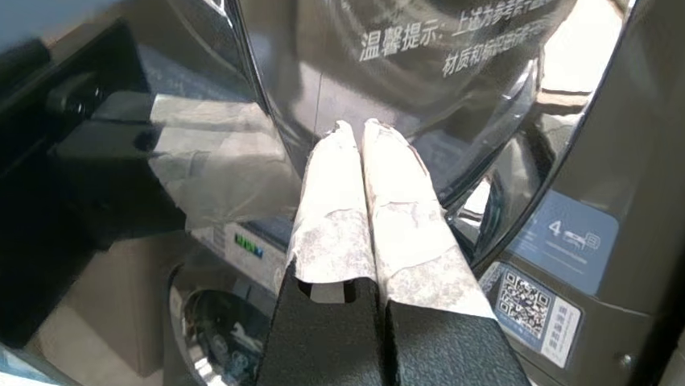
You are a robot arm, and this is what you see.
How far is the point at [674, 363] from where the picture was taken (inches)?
19.8
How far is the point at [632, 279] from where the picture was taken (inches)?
20.5
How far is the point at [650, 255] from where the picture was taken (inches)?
19.8
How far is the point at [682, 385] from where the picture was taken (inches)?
19.3
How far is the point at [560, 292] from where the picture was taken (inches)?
22.8
